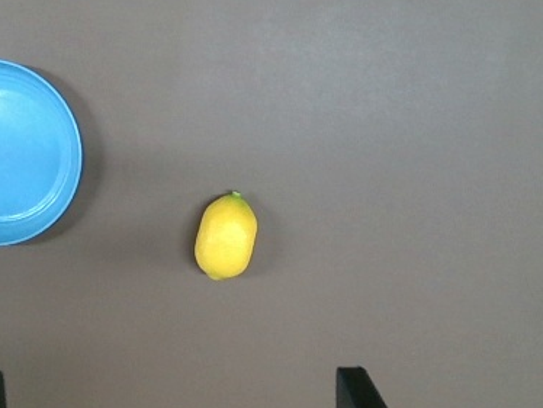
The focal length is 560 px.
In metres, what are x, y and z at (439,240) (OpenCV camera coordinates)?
(0.181, 0.039, 0.638)

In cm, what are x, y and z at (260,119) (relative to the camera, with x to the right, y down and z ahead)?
(-1.3, -9.1, 60.1)

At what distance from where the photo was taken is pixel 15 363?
636 mm

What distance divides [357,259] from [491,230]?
147mm

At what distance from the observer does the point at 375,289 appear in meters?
0.64

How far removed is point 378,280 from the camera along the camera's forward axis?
2.107 ft

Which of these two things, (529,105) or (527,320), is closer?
(529,105)

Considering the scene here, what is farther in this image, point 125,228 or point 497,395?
point 497,395

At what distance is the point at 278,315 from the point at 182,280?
11.4cm

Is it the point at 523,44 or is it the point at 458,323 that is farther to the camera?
the point at 458,323

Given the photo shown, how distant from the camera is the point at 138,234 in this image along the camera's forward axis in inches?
24.25

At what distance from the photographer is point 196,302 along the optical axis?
0.64 meters

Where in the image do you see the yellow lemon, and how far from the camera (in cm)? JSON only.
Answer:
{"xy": [227, 237], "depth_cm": 55.5}

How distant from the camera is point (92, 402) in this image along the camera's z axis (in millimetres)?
650

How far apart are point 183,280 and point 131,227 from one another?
84mm

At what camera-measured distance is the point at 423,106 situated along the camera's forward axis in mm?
609

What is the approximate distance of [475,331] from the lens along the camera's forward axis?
0.66 metres

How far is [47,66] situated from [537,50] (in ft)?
1.70
